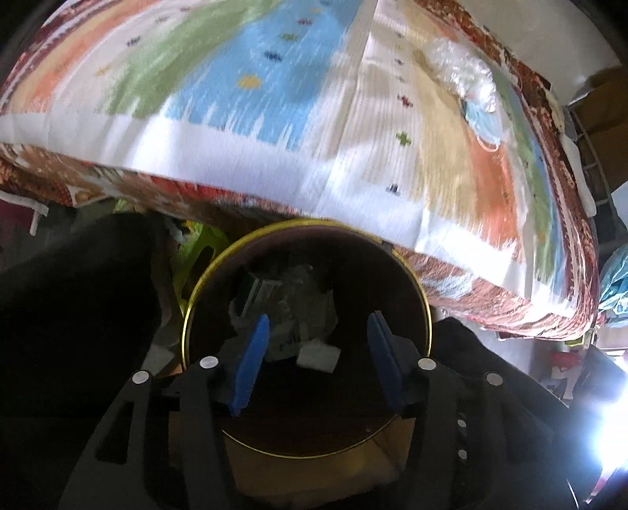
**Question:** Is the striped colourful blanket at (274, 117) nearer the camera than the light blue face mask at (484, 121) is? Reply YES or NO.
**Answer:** YES

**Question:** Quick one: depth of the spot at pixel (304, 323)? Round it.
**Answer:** Roughly 15 inches.

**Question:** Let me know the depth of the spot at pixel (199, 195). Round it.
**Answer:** Close to 7 inches.

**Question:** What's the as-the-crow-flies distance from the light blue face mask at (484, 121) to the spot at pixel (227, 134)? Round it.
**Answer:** My estimate is 14 inches.

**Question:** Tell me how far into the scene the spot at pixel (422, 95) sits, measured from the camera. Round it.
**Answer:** Estimated at 9 inches.

